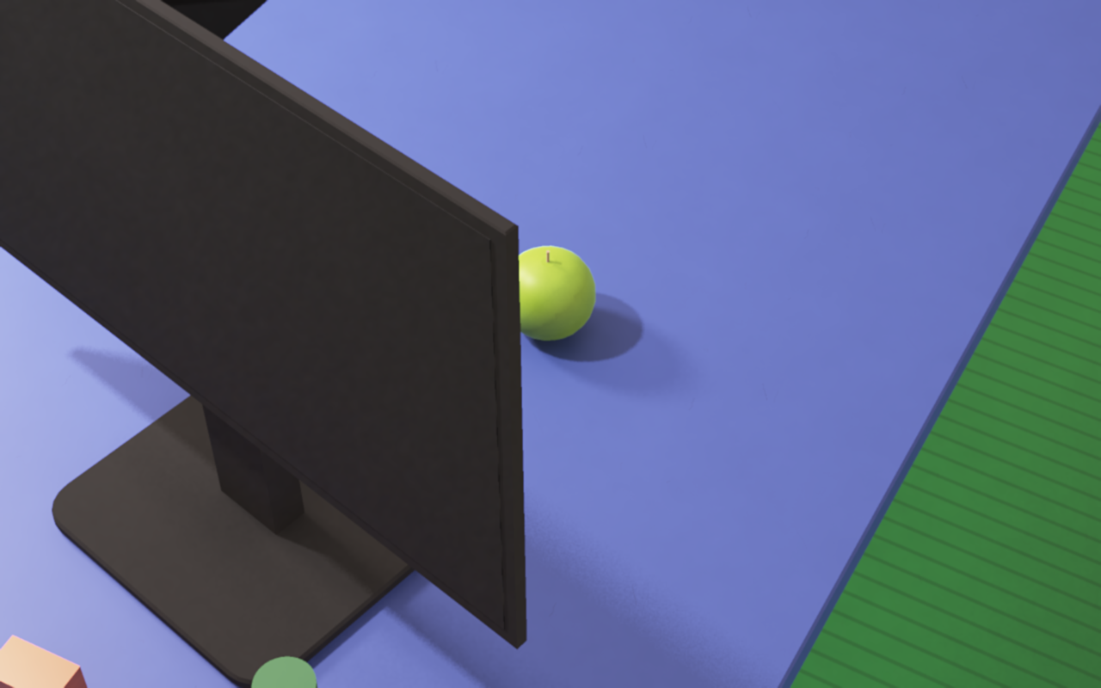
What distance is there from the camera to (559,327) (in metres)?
1.259

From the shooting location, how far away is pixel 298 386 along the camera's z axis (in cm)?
97.7

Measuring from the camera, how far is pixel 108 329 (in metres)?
1.135

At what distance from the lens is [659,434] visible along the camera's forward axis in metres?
1.232

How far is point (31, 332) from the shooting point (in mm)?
1299

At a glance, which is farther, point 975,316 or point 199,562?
point 975,316

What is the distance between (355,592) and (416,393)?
0.942 ft

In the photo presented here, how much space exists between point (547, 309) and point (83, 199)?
0.347m

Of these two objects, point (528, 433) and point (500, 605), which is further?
point (528, 433)

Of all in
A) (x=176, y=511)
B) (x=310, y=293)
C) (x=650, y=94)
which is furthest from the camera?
(x=650, y=94)

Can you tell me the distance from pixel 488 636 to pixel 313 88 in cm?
56.8

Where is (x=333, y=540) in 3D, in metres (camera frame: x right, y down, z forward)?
(-0.141, 0.128, 1.158)

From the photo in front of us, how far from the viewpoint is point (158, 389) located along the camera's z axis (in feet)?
4.138

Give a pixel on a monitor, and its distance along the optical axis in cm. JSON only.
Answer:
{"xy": [276, 332], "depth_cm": 95.8}

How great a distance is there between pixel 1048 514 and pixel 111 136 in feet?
5.313

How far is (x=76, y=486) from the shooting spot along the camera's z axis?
46.81 inches

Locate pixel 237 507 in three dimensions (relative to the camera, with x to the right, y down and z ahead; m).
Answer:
(-0.207, 0.108, 1.176)

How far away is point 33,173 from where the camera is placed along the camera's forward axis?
1072 mm
